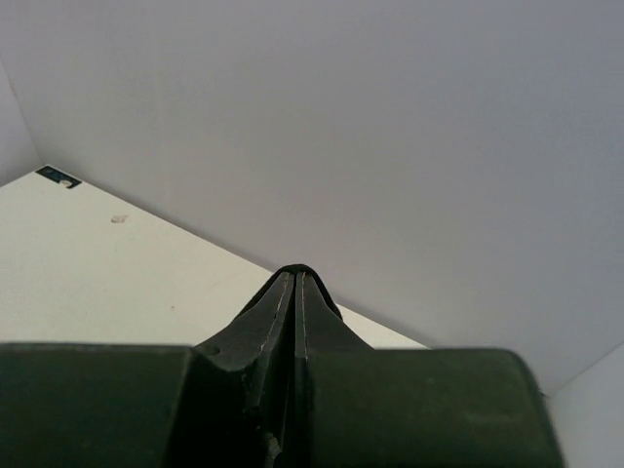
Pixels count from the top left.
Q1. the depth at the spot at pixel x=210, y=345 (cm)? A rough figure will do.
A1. Roughly 8cm.

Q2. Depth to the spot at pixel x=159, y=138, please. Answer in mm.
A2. Around 706mm.

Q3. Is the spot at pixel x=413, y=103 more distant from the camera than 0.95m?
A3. No

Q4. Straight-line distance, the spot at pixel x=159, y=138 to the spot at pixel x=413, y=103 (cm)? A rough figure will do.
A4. Approximately 47cm.

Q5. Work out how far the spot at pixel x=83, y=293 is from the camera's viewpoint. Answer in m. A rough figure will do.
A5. It's 0.67m away.

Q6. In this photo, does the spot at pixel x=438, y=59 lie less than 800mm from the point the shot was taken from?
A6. Yes

